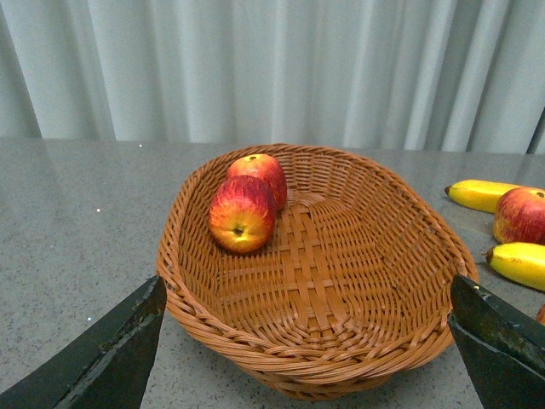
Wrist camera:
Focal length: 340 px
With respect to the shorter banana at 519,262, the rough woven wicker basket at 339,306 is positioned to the left in the frame.
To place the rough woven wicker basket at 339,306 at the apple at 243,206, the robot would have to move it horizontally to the left in the image.
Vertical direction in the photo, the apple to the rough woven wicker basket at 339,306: down.
